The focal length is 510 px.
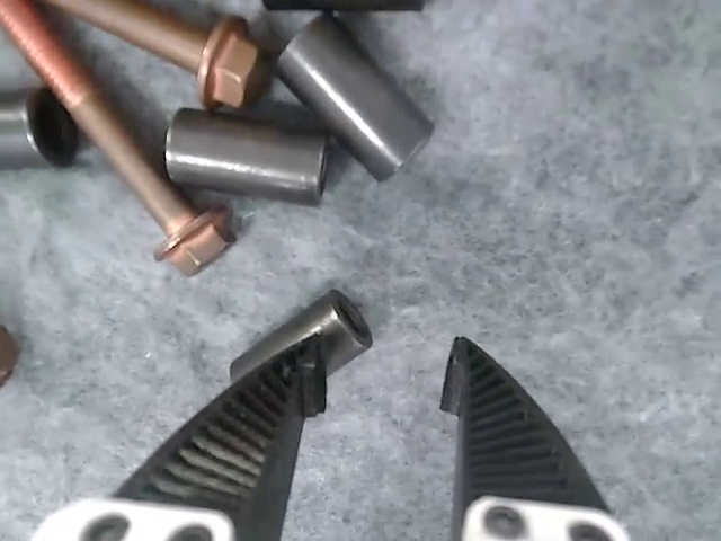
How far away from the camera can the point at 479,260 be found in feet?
0.436

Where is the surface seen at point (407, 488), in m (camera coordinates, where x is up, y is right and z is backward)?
(-0.065, 0.011, -0.153)

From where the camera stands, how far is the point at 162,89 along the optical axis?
0.405 feet

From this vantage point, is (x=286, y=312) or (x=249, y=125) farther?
(x=286, y=312)

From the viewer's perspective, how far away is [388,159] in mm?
112

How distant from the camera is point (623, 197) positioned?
12.7cm

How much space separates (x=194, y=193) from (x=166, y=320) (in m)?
0.037

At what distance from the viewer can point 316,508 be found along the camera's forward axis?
0.516 ft

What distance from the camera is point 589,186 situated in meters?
0.127

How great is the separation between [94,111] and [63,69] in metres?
0.011

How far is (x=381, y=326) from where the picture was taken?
0.455 ft

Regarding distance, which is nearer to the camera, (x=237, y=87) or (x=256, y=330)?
(x=237, y=87)

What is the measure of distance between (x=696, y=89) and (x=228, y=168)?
0.362 ft

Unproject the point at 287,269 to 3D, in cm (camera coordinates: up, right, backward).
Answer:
(0.0, -2.2, -13.5)

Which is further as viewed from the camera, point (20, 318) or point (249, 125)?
point (20, 318)

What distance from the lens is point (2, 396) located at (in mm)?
148

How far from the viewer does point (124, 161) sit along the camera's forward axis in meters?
0.118

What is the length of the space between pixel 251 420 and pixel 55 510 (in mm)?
109

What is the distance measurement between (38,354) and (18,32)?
0.084 m

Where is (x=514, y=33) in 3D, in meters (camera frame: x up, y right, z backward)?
(0.055, 0.033, -0.118)

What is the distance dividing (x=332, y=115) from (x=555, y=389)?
0.095 meters
